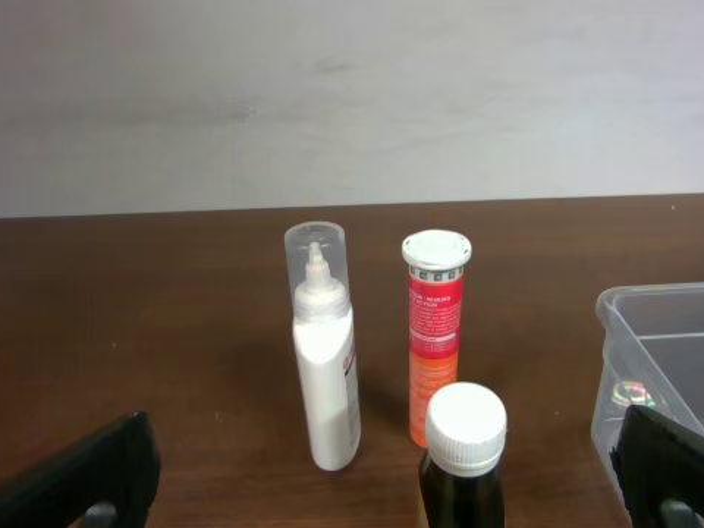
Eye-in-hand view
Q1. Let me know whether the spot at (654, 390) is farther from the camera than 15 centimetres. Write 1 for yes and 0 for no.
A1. 1

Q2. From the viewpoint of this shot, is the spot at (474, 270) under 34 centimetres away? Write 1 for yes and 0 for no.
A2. 0

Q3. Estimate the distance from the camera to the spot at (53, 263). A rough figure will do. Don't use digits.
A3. fifty-five centimetres

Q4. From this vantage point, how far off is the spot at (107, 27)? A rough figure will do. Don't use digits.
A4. fifty-four centimetres

